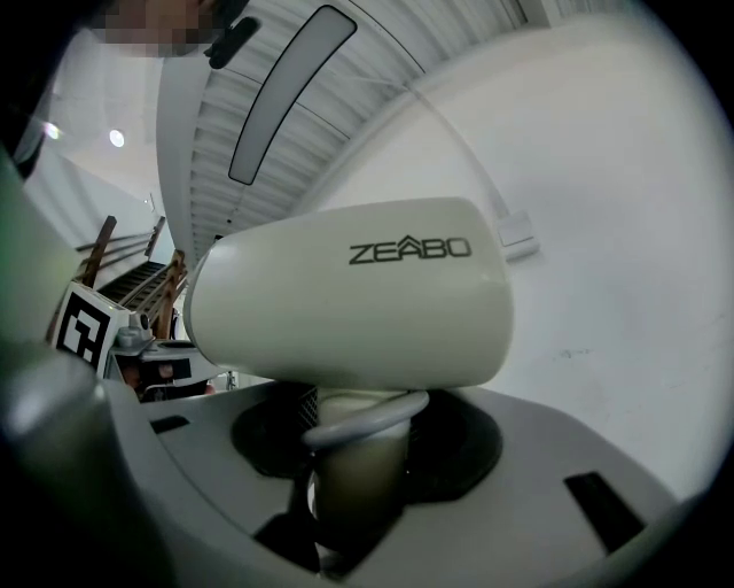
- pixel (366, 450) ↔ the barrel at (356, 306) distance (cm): 7
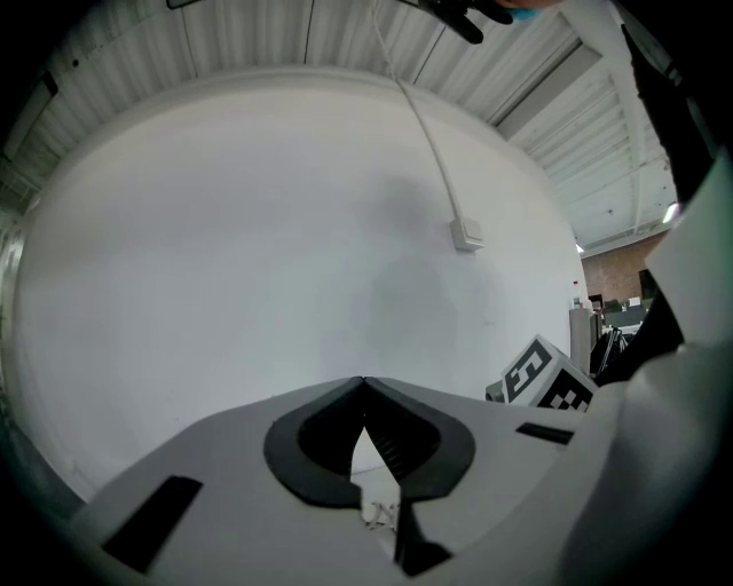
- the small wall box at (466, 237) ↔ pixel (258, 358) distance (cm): 56
